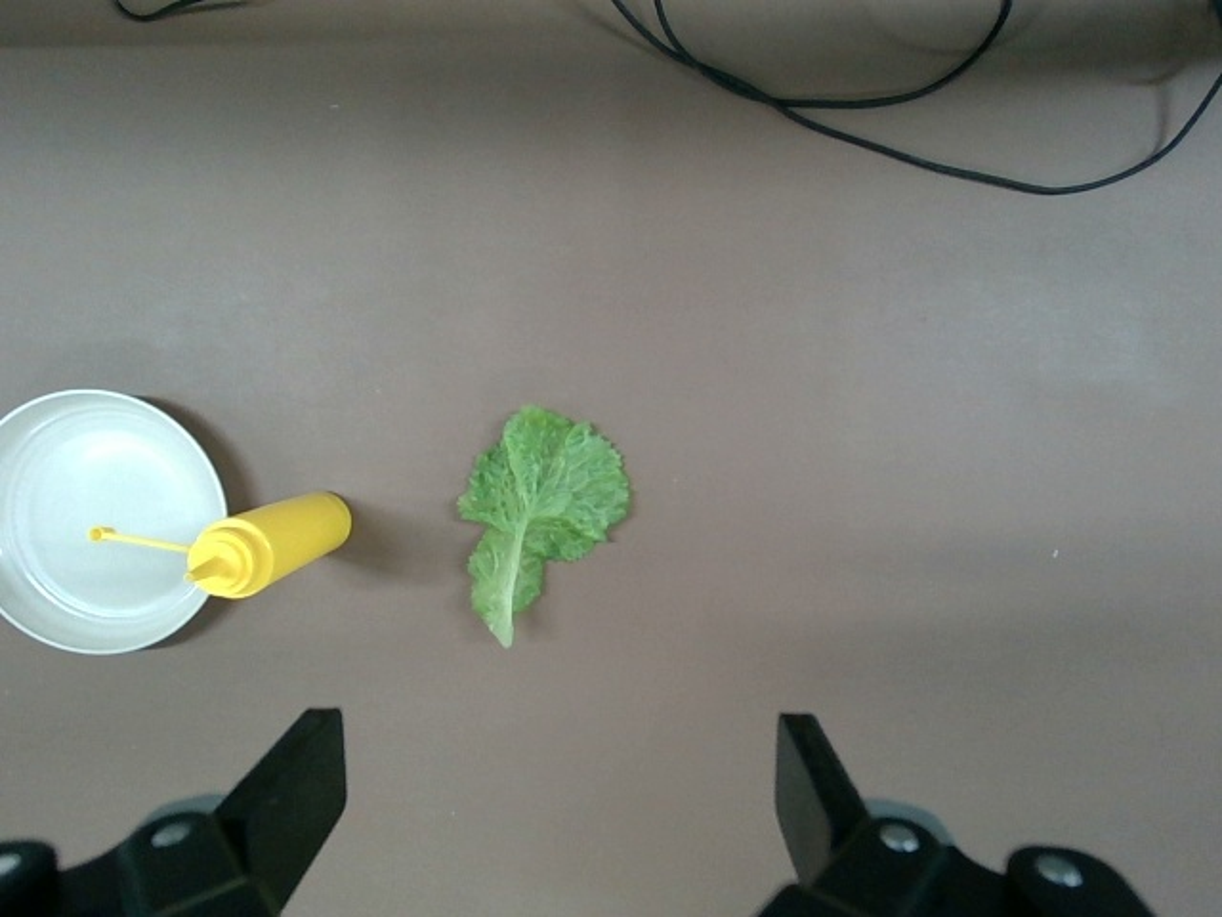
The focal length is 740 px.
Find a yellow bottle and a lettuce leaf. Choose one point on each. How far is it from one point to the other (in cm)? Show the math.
Yellow bottle: at (273, 545), depth ≈ 43.9 cm
Lettuce leaf: at (537, 505), depth ≈ 54.5 cm
Gap across the image ≈ 14.7 cm
Depth gap = 54.5 - 43.9 = 10.6 cm
Distance = sqrt(gap across the image^2 + depth gap^2) = sqrt(14.7^2 + 10.6^2) = 18.1 cm
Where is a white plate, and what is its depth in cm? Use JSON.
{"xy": [86, 480], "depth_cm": 56.0}
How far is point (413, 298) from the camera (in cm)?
55.6
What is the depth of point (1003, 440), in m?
0.561
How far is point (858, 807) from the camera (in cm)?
11.6
